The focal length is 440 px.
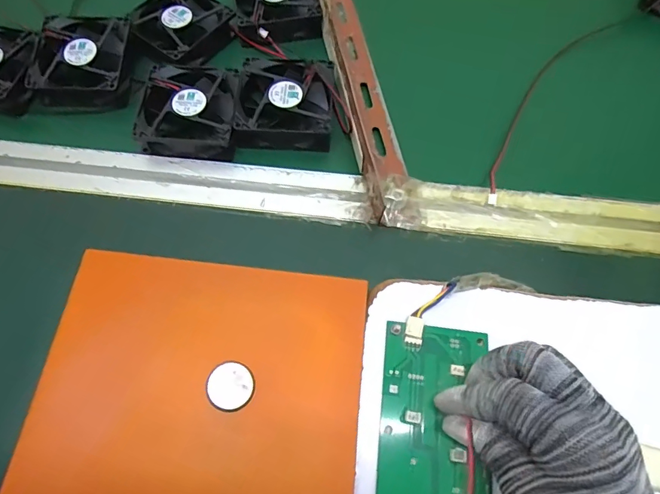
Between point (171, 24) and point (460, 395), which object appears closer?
point (460, 395)

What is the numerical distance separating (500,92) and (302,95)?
0.306 meters

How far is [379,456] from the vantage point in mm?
263

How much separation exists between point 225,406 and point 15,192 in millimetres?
255

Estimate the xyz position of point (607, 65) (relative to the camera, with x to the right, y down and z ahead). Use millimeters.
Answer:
(297, -196, 502)

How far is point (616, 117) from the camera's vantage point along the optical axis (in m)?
0.515

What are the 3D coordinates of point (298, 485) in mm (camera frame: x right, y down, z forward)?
(-19, 140, 255)

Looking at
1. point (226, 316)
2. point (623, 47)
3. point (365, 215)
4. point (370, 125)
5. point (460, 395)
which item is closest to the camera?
point (460, 395)

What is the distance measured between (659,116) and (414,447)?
462mm

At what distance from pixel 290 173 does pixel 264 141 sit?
0.138 ft

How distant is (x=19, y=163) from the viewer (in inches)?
14.04

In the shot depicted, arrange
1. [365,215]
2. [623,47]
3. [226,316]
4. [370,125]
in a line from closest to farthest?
1. [226,316]
2. [365,215]
3. [370,125]
4. [623,47]

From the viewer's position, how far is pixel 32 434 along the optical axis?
251 millimetres

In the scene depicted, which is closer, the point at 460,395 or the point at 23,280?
the point at 460,395

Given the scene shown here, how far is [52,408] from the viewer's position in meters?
0.258

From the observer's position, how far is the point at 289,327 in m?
0.289

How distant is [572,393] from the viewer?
225 mm

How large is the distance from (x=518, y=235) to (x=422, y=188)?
3.15 inches

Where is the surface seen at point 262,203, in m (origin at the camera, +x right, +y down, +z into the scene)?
(-0.055, -0.034, 0.349)

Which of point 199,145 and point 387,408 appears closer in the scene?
point 387,408

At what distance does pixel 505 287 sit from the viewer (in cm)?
31.3

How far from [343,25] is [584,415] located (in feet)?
1.254

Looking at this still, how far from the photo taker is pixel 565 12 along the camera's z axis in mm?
516
